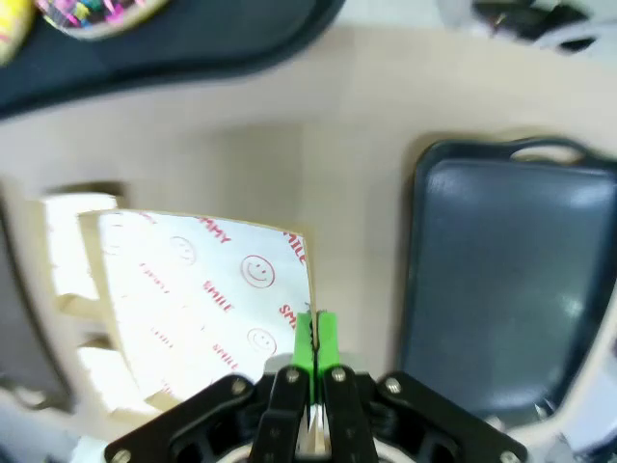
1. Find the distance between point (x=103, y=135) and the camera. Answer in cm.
Point (x=103, y=135) sits about 29.3 centimeters away.
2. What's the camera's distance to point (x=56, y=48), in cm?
Approximately 25.6 centimeters.
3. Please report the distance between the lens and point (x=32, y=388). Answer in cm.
It's about 44.3 centimeters away.
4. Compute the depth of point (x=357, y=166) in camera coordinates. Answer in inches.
Depth: 11.9 inches.
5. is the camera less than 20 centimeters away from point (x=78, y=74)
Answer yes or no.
no
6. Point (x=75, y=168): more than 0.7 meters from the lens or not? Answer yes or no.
no
